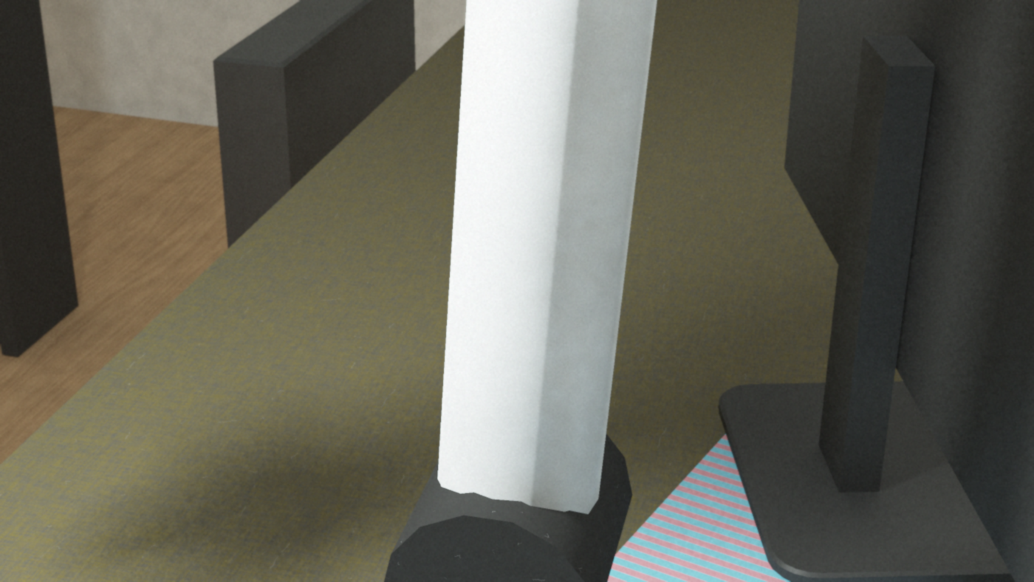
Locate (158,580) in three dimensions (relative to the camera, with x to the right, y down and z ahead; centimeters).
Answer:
(-20.3, 16.4, 88.4)

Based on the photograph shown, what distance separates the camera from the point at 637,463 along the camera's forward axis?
3.278ft

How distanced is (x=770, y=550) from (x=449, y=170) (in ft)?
2.128

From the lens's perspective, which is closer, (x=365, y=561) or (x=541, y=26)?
(x=541, y=26)

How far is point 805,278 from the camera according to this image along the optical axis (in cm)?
124.9

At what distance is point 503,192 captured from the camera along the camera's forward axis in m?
0.585

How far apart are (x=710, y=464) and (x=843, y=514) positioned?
0.328 feet

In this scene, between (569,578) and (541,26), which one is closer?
(541,26)

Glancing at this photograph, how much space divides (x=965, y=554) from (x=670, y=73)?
0.915 meters

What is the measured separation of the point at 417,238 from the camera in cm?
131.2

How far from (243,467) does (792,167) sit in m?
0.473

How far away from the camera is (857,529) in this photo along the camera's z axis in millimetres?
915

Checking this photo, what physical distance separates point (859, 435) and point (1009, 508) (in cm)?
19.8

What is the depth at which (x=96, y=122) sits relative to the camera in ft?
13.672

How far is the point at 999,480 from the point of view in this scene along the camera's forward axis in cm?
75.1

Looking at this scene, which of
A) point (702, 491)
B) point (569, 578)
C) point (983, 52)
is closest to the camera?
point (569, 578)

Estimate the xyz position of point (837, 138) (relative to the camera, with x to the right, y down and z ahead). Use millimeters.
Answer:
(214, -102, 1046)

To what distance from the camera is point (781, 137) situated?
154.0 centimetres

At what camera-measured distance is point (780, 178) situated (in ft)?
4.729

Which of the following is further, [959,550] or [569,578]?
[959,550]

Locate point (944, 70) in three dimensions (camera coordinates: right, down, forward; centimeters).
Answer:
(22.5, -11.6, 82.3)

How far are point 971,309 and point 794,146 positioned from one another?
15.85 inches

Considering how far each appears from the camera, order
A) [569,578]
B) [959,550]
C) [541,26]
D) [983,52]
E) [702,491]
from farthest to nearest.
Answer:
[702,491] > [959,550] > [983,52] > [569,578] > [541,26]
